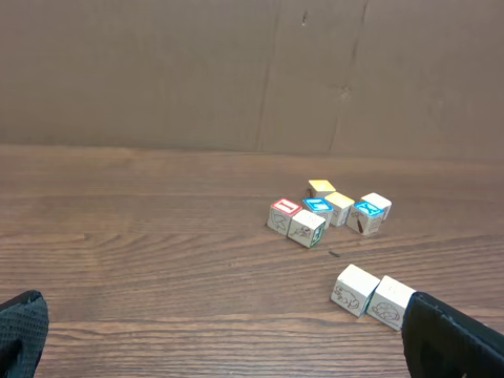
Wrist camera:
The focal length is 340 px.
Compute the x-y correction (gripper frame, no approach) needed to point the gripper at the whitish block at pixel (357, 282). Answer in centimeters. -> Right: 12.8 cm, down: 14.4 cm
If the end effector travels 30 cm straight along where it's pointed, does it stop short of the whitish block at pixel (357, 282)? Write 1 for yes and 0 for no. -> 0
